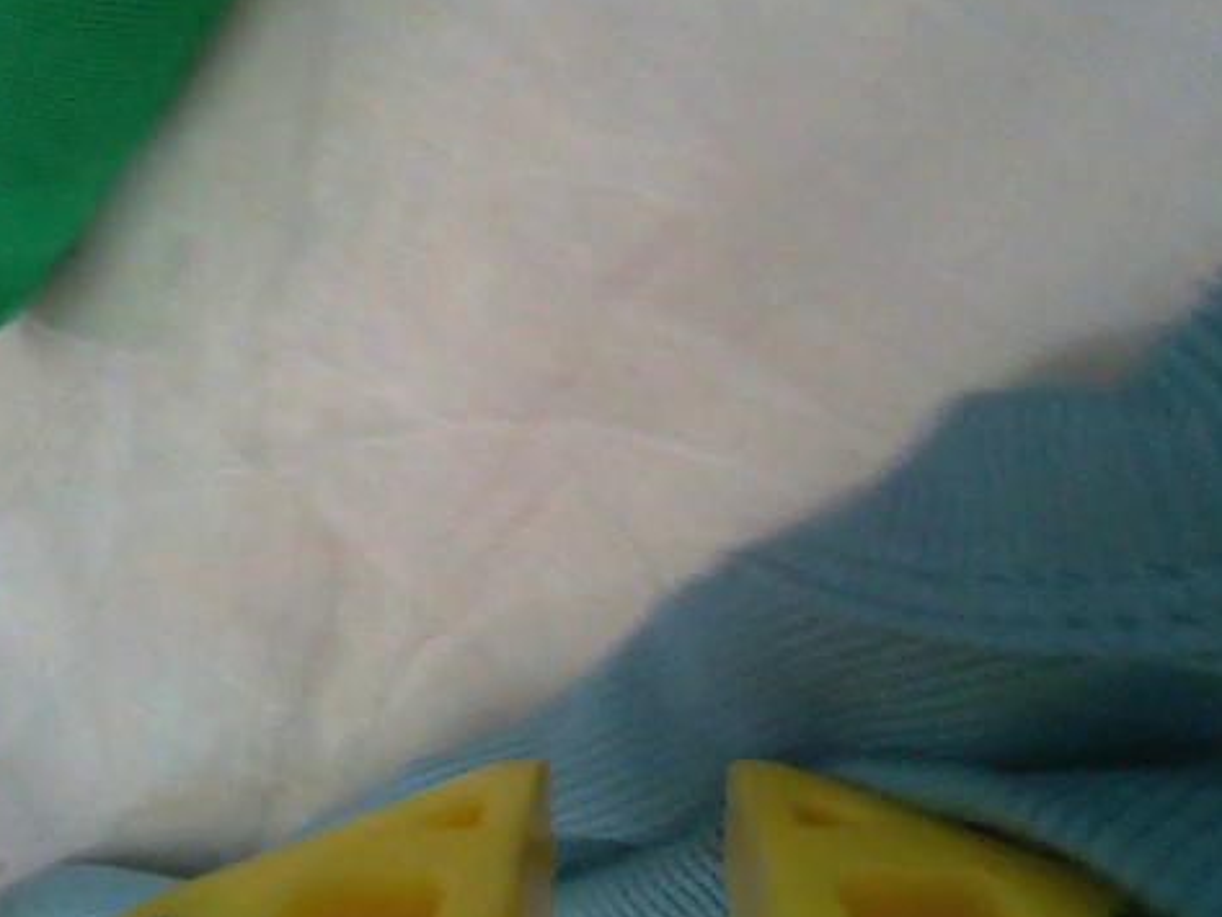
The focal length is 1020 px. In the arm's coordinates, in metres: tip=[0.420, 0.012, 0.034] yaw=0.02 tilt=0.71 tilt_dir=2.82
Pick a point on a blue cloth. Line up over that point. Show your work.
Blue cloth: pixel (1135, 623)
Where the gripper would land: (719, 753)
Gap right in the picture ≈ 0.038 m
Gap up in the picture ≈ 0.025 m
Picture right, in the arm's axes = (cos(yaw), sin(yaw)) = (cos(0.02), sin(0.02)) = (1.000, 0.020)
Picture up, in the arm's axes = (-sin(yaw), cos(yaw)) = (-0.020, 1.000)
Move = gap right × picture right + gap up × picture up = 0.038 × (1.000, 0.020) + 0.025 × (-0.020, 1.000) = (0.037, 0.026) m
New position = tip + move = (0.420, 0.012) + (0.037, 0.026) = (0.457, 0.038) m
Distance to move = √(0.037² + 0.026²) = 0.045 m
Lined up to begin with (within 0.02 m)? 0.045 ≥ 0.02, so no
